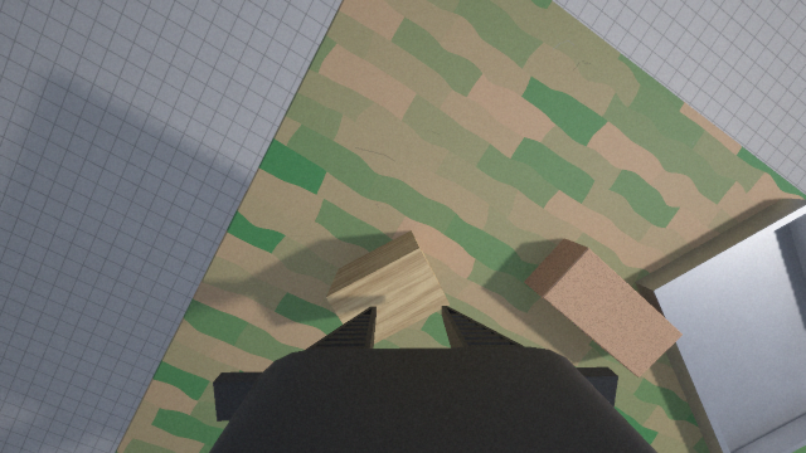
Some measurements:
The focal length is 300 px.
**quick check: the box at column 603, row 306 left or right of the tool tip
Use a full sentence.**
To line up with the box at column 603, row 306, the gripper must shift right.

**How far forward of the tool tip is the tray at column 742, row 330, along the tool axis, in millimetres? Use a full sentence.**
The fingertips would draw level with the tray at column 742, row 330 after a forward move of 86 millimetres.

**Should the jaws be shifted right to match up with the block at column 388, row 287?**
No

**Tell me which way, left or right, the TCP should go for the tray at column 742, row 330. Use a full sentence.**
The lateral correction needed for the tray at column 742, row 330 is to the right.

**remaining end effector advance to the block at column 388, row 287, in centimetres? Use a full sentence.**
To be level with the block at column 388, row 287, the gripper must still advance 2.4 centimetres.

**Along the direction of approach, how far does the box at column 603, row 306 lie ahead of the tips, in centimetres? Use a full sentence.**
The approach-axis offset between the TCP and the box at column 603, row 306 is 5.3 centimetres.

